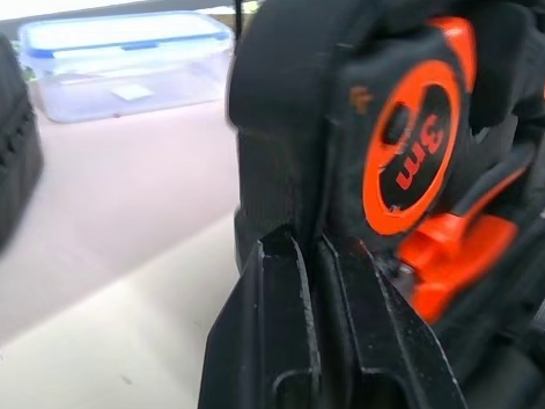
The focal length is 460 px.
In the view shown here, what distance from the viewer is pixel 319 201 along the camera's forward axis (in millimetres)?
89

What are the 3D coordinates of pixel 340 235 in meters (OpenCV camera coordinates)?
(0.014, 0.006, 0.093)

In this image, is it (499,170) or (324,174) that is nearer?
(324,174)

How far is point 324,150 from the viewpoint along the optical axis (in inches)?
3.31

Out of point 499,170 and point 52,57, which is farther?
point 52,57

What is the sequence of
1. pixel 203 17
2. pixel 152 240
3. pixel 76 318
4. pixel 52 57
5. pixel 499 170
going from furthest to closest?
1. pixel 203 17
2. pixel 52 57
3. pixel 152 240
4. pixel 76 318
5. pixel 499 170

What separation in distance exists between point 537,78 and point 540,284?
102 millimetres

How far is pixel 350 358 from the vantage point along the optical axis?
0.06m

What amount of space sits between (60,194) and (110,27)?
19.5cm

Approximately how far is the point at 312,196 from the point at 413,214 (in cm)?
3.8

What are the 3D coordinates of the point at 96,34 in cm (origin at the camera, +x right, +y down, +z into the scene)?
(-15.6, -15.1, 40.7)

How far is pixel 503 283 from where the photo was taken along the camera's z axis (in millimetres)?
201

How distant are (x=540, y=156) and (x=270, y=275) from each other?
0.526 feet

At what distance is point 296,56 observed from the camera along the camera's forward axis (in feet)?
0.27

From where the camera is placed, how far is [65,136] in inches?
14.98

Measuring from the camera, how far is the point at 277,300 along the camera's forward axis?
6.7cm

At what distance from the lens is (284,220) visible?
0.314 ft

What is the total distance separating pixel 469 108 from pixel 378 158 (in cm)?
4.5

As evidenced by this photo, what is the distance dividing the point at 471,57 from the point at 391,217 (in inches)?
1.78

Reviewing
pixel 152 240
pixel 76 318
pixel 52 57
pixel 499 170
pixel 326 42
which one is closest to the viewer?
pixel 326 42

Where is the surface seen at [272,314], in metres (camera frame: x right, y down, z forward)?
(0.000, 0.016, 0.065)

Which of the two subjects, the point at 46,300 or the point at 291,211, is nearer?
the point at 291,211

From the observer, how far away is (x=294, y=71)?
3.24 inches
